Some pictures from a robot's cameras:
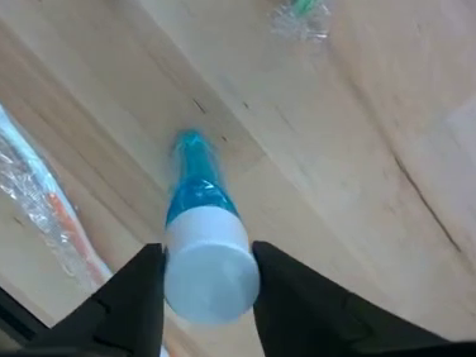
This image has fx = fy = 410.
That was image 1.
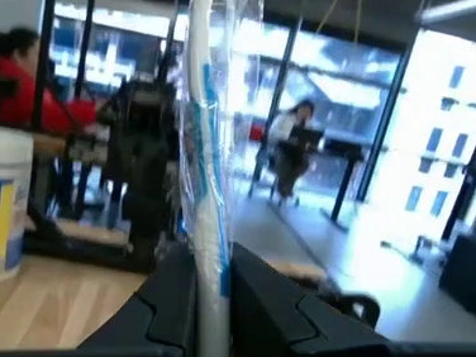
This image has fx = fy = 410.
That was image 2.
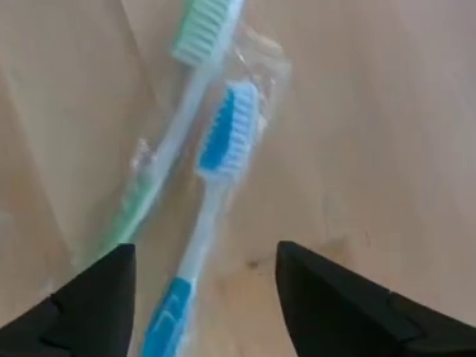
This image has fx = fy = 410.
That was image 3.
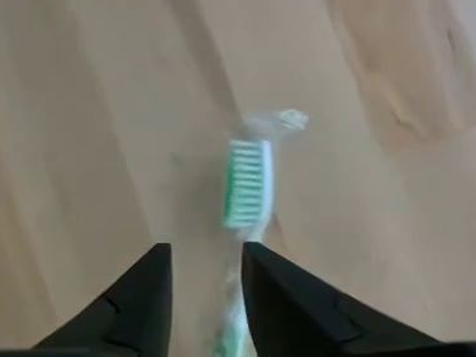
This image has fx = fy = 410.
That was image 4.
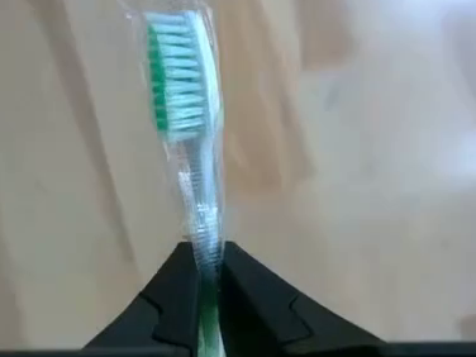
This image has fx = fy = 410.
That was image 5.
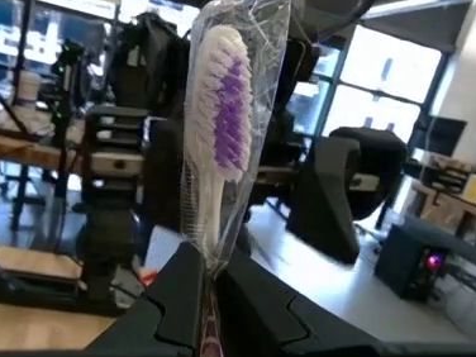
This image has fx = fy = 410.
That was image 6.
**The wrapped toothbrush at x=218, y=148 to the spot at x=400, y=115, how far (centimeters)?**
546.8

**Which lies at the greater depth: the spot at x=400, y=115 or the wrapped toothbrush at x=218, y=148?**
spot at x=400, y=115

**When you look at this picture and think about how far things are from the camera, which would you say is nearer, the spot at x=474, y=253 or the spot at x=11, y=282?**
spot at x=11, y=282

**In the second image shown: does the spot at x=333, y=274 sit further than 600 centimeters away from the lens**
no

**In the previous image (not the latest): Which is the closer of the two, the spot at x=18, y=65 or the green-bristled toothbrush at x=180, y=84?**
green-bristled toothbrush at x=180, y=84

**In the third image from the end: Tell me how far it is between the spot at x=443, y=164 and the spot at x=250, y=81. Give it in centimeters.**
7.6

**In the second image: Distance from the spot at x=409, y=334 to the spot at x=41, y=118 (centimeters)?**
233.4

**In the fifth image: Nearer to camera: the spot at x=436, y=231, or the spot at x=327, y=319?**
spot at x=327, y=319

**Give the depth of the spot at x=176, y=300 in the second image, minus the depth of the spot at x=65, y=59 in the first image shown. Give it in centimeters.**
-8.5

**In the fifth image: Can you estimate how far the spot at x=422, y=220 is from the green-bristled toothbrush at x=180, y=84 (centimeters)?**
13.9

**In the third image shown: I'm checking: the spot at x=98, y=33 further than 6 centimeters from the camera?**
yes

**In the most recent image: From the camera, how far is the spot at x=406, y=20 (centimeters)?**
494.1

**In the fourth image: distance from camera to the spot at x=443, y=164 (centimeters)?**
16.1

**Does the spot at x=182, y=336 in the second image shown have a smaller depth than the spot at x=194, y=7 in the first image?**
yes

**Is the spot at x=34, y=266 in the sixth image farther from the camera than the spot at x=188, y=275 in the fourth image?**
yes

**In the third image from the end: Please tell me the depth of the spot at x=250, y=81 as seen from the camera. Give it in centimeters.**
15.6

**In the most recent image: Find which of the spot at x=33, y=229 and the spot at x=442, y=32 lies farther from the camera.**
spot at x=442, y=32

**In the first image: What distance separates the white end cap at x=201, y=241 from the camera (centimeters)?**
8.9

